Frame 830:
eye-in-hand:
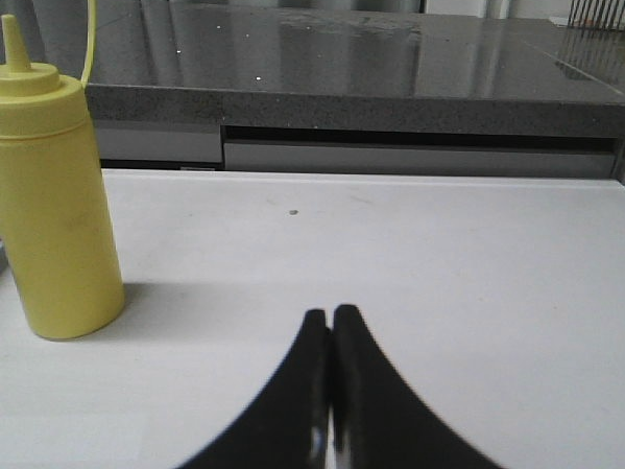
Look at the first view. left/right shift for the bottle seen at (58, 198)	162 mm to the left
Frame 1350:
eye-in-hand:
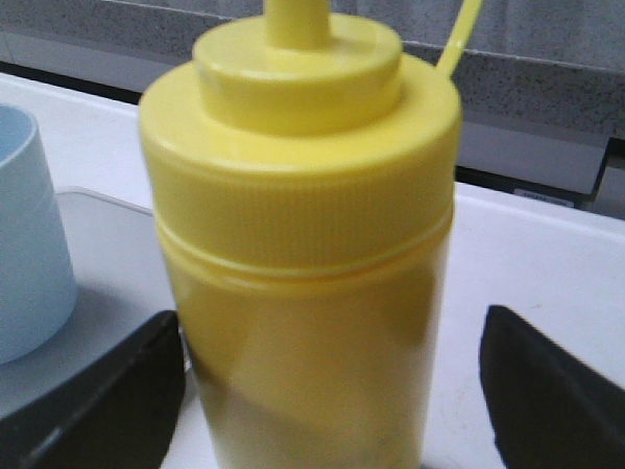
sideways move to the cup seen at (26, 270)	112 mm to the left
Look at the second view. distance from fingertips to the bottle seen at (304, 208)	50 mm
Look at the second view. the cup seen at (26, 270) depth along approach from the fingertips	66 mm
